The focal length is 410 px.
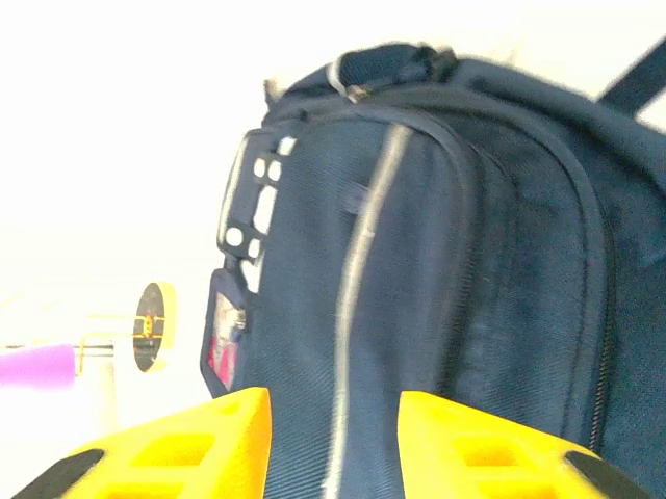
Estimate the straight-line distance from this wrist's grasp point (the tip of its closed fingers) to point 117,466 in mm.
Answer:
47

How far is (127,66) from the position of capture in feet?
1.495

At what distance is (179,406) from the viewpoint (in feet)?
1.988

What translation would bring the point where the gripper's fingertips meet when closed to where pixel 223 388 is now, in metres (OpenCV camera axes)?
(-0.101, 0.089, 0.282)

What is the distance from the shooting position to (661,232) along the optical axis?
20.2 cm

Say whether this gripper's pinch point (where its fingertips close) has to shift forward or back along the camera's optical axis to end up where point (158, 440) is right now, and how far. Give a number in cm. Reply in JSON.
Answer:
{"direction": "back", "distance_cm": 2.4}

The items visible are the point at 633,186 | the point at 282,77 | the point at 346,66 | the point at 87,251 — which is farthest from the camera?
the point at 87,251

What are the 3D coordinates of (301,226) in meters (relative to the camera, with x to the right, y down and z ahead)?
(-0.017, -0.015, 0.227)

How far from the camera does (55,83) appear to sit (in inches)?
17.50

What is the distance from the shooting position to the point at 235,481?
0.215 feet

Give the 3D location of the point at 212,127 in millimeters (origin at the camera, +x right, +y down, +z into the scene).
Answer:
(-165, -173, 563)

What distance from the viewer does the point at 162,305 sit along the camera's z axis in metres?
0.663

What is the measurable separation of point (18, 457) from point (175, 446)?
914 millimetres

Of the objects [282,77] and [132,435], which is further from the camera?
[282,77]

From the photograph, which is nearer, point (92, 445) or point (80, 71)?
point (92, 445)

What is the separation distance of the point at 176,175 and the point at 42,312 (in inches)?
11.60

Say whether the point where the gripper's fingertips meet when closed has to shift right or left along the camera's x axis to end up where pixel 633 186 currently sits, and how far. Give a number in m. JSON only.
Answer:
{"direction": "right", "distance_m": 0.154}

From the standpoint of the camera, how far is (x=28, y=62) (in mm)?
419

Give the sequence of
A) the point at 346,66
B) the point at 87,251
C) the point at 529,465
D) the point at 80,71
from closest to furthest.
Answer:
1. the point at 529,465
2. the point at 346,66
3. the point at 80,71
4. the point at 87,251

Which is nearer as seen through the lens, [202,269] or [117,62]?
[117,62]

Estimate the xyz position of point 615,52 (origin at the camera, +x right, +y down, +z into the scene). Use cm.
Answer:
(17.3, -12.3, 24.9)

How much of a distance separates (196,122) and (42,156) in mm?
194

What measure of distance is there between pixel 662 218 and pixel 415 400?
196 mm

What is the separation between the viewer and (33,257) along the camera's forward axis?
0.648 meters

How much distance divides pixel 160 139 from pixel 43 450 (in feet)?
2.104

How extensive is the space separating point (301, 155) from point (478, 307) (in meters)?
0.128

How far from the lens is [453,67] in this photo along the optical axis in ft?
0.838
